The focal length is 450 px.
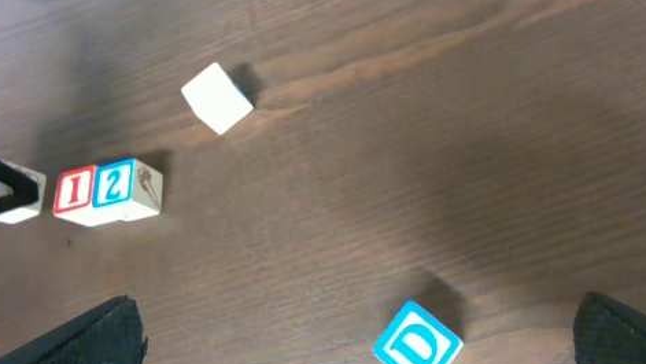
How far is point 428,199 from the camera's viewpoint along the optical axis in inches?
9.89

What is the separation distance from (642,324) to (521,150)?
183 millimetres

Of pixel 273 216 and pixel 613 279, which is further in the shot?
pixel 273 216

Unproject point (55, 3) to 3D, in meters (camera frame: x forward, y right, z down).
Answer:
(0.436, -0.256, -0.172)

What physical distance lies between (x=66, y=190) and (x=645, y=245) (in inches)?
13.38

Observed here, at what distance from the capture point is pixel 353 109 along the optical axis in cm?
28.8

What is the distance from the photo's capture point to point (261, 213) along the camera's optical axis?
283 millimetres

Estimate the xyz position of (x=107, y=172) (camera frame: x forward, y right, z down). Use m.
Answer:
(0.295, -0.138, -0.006)

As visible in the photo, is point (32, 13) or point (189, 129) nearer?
point (189, 129)

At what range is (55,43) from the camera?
414mm

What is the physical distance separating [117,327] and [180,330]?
197 mm

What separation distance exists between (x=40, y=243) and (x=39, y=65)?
0.573 feet

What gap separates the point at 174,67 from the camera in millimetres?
354

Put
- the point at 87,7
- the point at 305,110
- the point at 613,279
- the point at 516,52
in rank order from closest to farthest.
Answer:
the point at 613,279, the point at 516,52, the point at 305,110, the point at 87,7

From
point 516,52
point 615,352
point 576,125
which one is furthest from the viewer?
point 516,52

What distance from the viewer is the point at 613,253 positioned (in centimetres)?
21.1

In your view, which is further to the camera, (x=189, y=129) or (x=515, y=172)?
(x=189, y=129)

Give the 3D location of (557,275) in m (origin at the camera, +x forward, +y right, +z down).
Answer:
(0.216, 0.118, 0.047)

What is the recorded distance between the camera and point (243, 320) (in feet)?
0.862

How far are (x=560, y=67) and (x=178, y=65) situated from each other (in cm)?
27.4

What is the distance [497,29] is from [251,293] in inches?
8.78

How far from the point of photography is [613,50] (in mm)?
245

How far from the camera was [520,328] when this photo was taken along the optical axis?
0.214m
